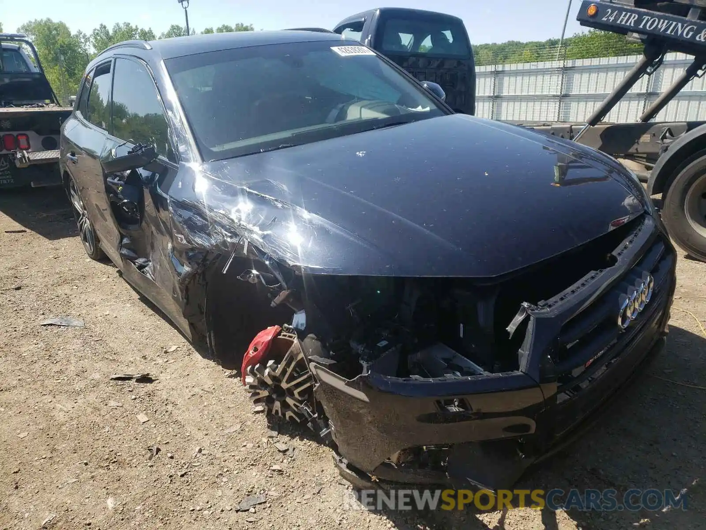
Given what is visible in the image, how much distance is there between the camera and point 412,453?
182 centimetres

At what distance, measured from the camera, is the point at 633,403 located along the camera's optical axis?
2.69 m

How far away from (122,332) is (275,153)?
2.03m

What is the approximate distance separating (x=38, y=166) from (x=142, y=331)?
4.47 metres

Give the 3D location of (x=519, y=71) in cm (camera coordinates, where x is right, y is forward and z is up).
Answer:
(487, 1559, 565)

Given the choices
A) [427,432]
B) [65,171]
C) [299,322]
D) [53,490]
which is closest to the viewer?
[427,432]

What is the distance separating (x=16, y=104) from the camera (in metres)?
9.06

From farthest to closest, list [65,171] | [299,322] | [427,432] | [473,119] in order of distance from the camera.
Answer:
1. [65,171]
2. [473,119]
3. [299,322]
4. [427,432]

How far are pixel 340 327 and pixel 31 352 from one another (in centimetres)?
272

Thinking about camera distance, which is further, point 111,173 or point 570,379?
point 111,173

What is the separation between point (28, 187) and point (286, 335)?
828cm

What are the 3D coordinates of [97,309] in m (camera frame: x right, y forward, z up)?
(-2.04, 4.25, -0.36)

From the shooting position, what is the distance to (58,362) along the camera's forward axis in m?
3.47

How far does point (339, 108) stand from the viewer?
3.17 metres

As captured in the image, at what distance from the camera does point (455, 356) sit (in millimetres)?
1859

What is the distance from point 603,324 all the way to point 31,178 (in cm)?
736

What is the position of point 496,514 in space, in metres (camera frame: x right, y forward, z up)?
(0.56, 2.10, -0.98)

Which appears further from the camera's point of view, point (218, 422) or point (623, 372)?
point (218, 422)

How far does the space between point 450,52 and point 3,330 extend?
6.37 m

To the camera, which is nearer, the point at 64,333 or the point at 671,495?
the point at 671,495

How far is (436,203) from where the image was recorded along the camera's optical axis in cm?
208

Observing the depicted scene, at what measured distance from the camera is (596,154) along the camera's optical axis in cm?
285

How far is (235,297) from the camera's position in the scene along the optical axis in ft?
9.21
